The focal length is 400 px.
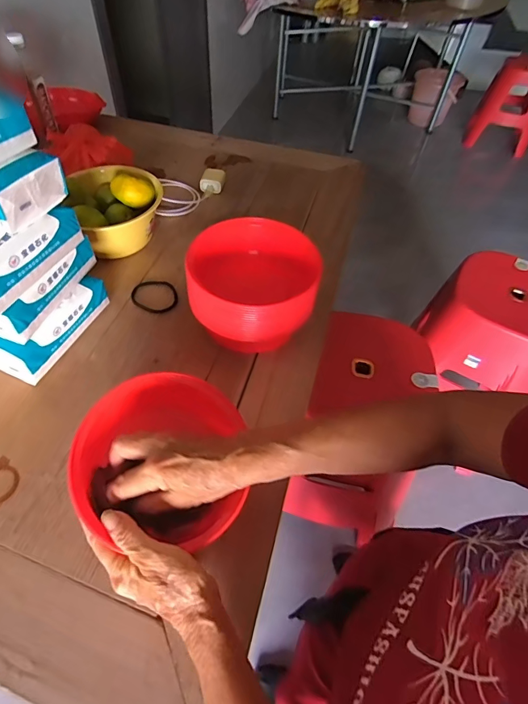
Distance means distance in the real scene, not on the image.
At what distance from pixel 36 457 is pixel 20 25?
1448 mm

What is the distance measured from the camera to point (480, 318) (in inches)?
38.03

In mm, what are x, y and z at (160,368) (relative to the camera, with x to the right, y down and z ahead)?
(-140, 18, 528)

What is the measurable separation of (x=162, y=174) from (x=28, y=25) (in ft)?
3.07

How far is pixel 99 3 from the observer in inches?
45.76

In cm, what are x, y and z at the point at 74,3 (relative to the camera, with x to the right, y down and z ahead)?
(-60.3, -111.3, 109.9)

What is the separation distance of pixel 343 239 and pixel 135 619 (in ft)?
2.19

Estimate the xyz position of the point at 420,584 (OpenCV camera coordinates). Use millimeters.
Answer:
(118, 175, 342)

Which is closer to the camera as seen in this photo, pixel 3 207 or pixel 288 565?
pixel 3 207

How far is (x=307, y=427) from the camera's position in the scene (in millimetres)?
374

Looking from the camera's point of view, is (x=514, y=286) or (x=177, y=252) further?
(x=514, y=286)

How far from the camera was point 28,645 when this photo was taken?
1.169ft

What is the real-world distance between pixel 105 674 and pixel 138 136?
3.122 feet

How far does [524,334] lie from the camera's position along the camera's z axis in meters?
0.94

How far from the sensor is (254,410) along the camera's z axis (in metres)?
0.52

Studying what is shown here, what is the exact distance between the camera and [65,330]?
19.58 inches

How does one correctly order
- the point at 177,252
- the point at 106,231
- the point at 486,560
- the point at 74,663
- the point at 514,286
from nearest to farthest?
the point at 486,560
the point at 74,663
the point at 106,231
the point at 177,252
the point at 514,286

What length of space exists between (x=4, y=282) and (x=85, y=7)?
1.30 meters

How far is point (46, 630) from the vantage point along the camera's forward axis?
0.36 m

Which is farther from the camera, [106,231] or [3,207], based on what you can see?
[106,231]

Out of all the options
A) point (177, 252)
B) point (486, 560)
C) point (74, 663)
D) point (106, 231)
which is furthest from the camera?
point (177, 252)

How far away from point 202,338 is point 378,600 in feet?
1.14

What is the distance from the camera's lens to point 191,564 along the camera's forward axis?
0.34 m
